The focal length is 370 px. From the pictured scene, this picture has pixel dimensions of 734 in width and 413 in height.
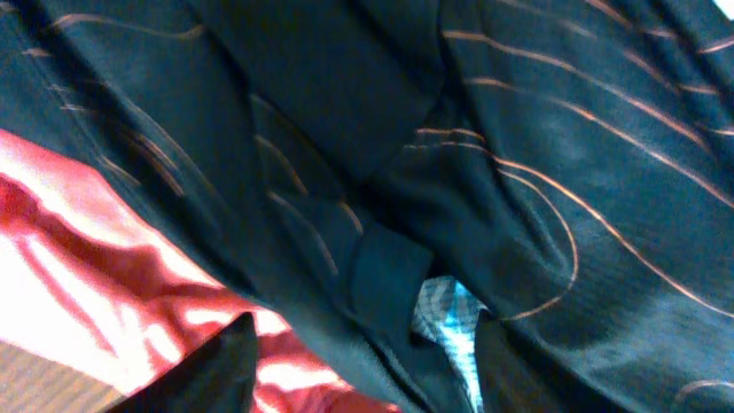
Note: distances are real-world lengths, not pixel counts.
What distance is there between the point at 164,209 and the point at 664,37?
0.136 meters

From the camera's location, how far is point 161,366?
123 mm

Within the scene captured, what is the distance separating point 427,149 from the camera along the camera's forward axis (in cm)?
10.1

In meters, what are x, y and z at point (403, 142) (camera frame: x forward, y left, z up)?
(0.101, -0.011, 0.017)

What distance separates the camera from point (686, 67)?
0.288ft

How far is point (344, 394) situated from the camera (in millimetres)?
123

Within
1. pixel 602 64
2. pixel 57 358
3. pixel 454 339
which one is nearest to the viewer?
pixel 602 64

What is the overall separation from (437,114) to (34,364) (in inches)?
6.84

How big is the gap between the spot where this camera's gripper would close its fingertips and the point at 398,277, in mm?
19

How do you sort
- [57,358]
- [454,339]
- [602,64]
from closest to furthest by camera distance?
[602,64] → [454,339] → [57,358]

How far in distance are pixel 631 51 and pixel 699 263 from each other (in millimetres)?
51

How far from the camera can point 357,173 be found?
0.104m

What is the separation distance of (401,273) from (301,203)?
0.111 feet

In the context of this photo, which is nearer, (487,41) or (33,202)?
(487,41)

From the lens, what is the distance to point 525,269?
0.098 meters

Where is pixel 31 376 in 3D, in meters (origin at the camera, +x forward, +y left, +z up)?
(0.142, 0.128, -0.066)

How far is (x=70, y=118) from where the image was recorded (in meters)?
0.101

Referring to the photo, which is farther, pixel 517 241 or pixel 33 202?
pixel 33 202

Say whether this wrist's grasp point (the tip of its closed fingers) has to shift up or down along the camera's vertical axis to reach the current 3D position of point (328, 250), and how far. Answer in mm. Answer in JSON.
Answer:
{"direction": "up", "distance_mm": 22}

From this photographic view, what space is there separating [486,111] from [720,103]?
0.054 metres

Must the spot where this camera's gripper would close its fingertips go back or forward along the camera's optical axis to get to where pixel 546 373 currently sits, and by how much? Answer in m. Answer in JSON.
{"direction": "back", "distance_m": 0.028}

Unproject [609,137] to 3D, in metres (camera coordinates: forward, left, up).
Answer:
(0.088, -0.058, 0.016)

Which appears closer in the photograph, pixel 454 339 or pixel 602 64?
pixel 602 64

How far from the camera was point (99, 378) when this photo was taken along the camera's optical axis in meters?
0.129

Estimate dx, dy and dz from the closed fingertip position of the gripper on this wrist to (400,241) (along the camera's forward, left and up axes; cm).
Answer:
(0.8, -1.1, 2.5)

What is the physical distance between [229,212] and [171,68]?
41mm

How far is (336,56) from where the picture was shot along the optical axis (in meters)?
0.098
